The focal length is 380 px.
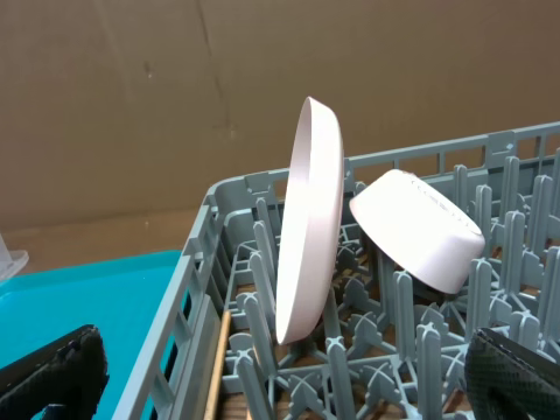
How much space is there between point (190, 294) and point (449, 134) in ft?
1.498

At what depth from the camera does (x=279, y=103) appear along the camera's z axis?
57.2 cm

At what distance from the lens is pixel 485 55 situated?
1.705 ft

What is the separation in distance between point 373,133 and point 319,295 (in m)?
0.415

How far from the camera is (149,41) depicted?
0.547 m

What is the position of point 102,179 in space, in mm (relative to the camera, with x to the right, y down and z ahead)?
(-308, -54, 656)

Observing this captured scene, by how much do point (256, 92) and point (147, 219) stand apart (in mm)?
286

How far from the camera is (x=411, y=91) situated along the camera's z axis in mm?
549

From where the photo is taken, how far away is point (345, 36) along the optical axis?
523 millimetres

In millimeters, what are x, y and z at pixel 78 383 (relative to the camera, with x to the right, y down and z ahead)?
(-45, 39, 84)

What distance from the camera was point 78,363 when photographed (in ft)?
0.276

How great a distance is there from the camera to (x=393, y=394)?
25.7 centimetres

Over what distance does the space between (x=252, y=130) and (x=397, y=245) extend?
14.61 inches

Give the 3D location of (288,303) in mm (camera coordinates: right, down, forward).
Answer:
(7, 78, 316)

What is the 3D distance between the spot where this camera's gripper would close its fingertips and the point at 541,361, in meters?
0.055

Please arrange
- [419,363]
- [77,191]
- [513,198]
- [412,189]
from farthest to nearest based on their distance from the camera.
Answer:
[77,191], [513,198], [412,189], [419,363]

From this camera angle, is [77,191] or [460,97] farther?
[77,191]

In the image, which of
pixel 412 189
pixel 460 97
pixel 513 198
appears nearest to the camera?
pixel 412 189

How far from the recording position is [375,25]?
51.4 cm

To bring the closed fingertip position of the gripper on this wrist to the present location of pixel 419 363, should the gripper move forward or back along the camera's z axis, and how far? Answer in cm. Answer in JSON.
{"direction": "forward", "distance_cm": 12.6}

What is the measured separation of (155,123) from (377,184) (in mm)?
415

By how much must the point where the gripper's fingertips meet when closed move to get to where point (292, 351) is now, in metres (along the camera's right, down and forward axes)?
(0.009, 0.082, 0.215)

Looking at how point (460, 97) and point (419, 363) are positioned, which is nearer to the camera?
point (419, 363)

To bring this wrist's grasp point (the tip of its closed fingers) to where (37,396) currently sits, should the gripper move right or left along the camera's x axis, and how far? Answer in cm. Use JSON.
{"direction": "left", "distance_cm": 4.6}

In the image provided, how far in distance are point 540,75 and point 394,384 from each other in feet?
1.625

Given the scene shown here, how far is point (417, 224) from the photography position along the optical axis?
0.920 feet

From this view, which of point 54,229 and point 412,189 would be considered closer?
point 412,189
